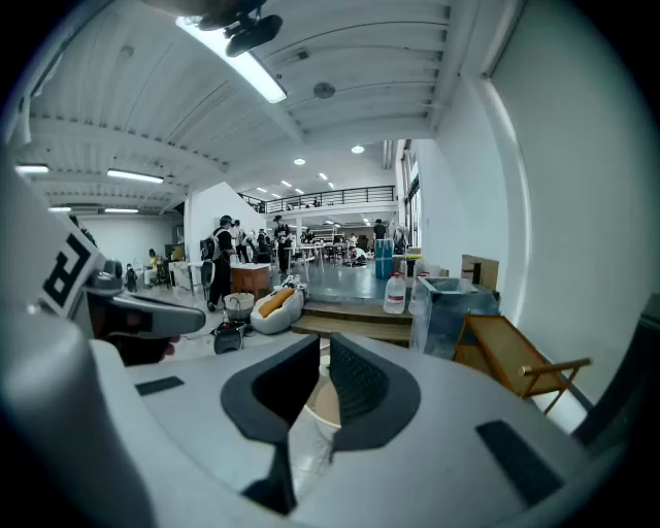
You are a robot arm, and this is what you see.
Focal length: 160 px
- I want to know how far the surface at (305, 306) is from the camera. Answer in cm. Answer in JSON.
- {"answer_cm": 220}
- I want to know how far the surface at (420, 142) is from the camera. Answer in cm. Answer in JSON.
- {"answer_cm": 227}
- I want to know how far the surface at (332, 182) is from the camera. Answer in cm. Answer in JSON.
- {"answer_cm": 723}
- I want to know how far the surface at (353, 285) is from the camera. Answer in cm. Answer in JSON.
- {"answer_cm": 294}
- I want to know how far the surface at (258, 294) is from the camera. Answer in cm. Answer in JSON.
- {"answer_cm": 242}
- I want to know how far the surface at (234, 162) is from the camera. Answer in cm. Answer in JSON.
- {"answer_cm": 254}
